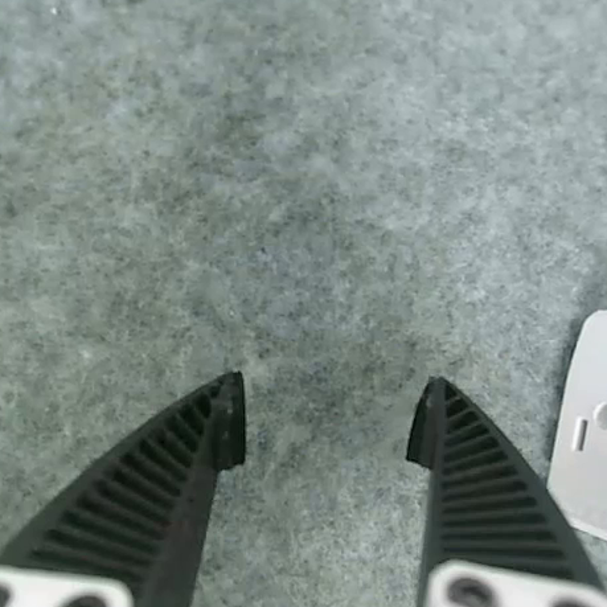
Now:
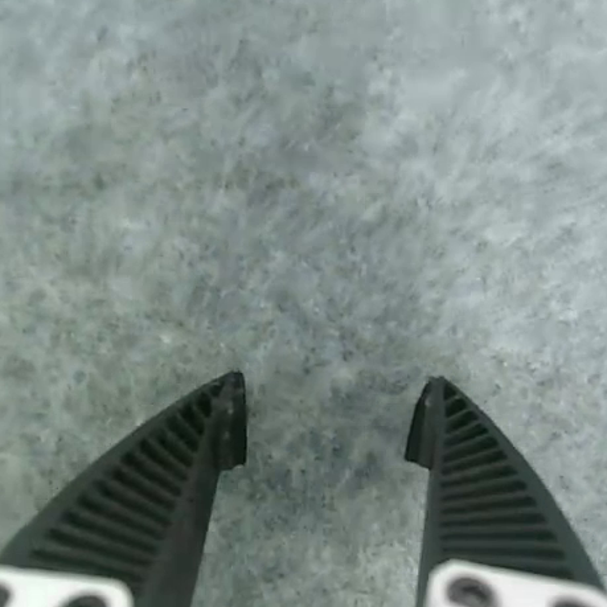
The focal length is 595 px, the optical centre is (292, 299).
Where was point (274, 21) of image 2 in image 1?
[170, 38]
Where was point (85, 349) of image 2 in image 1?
[12, 371]
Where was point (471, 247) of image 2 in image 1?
[379, 240]
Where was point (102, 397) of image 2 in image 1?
[33, 414]
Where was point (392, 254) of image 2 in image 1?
[304, 253]
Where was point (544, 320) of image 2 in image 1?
[454, 303]
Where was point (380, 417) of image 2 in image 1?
[304, 408]
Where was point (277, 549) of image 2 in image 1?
[214, 541]
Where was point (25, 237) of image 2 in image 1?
out of view
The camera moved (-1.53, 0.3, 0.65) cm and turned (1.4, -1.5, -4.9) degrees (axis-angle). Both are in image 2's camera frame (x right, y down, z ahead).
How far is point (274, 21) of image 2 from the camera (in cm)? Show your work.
Same point in image 1: (170, 38)
Lens distortion: small
Corrected for the turn = (170, 38) rotated by (-1.4, 1.5, 4.9) degrees = (209, 48)
Shift in x = 209 − 274 = -65 px
Pixels from centre = 209 − 292 = -83 px
Depth = (focal length × move right − pixels from centre × move ahead) ÷ shift = (595 × (-1.53) − (-83) × 0.65) ÷ (-65) = (-910.35 − (-53.95)) ÷ (-65) = -856.4 ÷ (-65) = 13.2 cm
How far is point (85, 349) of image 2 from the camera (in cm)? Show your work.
Same point in image 1: (12, 371)
Lens distortion: small
Corrected for the turn = (12, 371) rotated by (-1.4, 1.5, 4.9) degrees = (24, 361)
Shift in x = 24 − 85 = -61 px
Pixels from centre = 24 − 292 = -268 px
Depth = (focal length × move right − pixels from centre × move ahead) ÷ shift = (595 × (-1.53) − (-268) × 0.65) ÷ (-61) = (-910.35 − (-174.2)) ÷ (-61) = -736.15 ÷ (-61) = 12.1 cm
